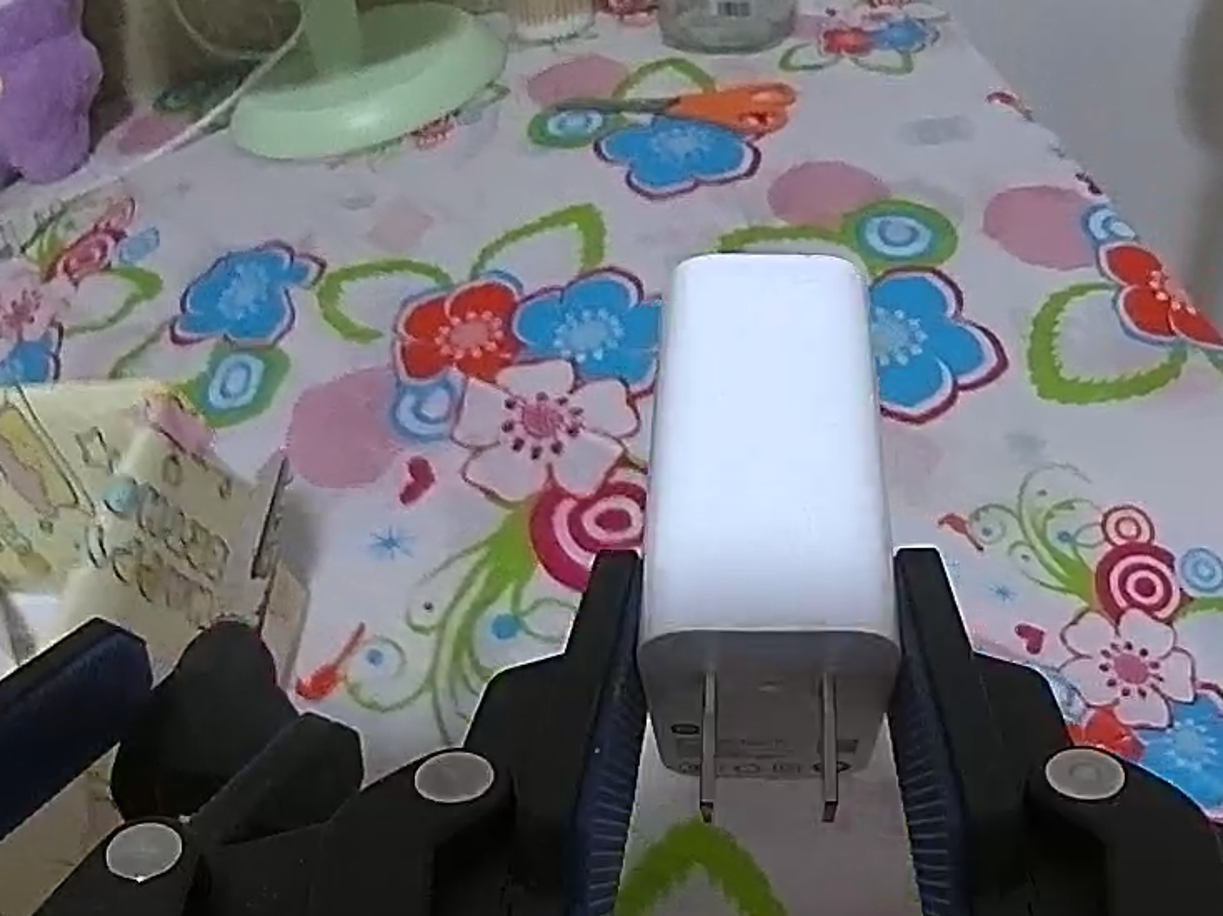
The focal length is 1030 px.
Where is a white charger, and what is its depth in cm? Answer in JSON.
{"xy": [768, 530], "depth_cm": 10.8}
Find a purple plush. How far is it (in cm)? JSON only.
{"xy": [9, 55], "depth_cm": 49.7}
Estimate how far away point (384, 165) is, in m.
0.508
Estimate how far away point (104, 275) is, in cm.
45.3
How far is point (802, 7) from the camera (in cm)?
62.7
